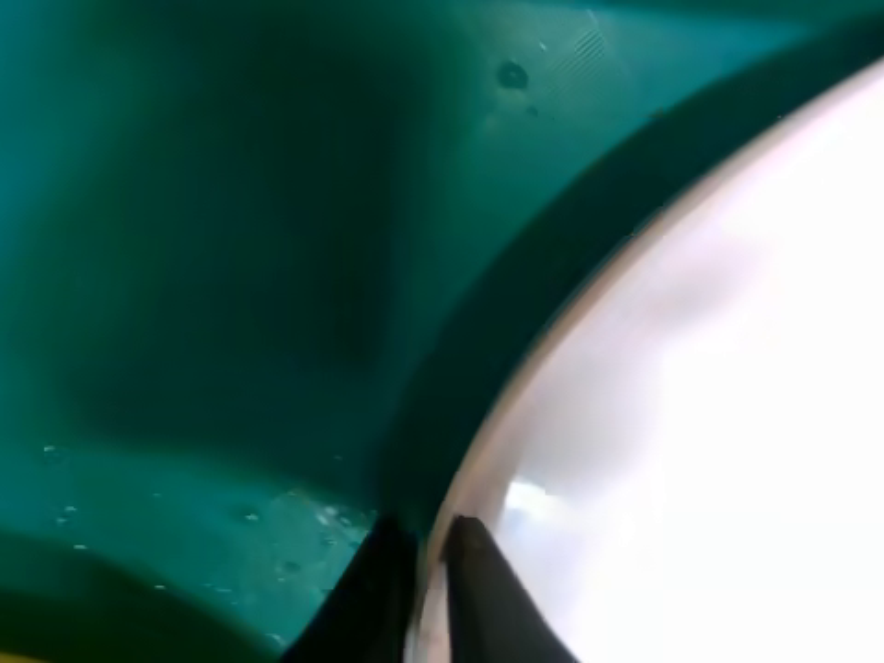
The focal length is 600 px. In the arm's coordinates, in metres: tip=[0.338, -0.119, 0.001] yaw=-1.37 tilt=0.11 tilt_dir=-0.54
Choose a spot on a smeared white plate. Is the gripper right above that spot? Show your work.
Smeared white plate: pixel (796, 371)
Where the gripper would land: (423, 532)
Error right in the image ~ 0.060 m
Error up in the image ~ 0.028 m
Image right, in the arm's axes = (cos(yaw), sin(yaw)) = (cos(-1.37), sin(-1.37)) = (0.199, -0.980)
Image up, in the arm's axes = (-sin(yaw), cos(yaw)) = (0.980, 0.199)
Move = error right * image right + error up * image up = 0.060 * (0.199, -0.980) + 0.028 * (0.980, 0.199) = (0.039, -0.053) m
Goal = tip + move = (0.338, -0.119) + (0.039, -0.053) = (0.377, -0.172) m
Distance to move = sqrt(0.039**2 + (-0.053)**2) = 0.066 m
Lined up (within 0.02 m)? 0.066 >= 0.02, so no
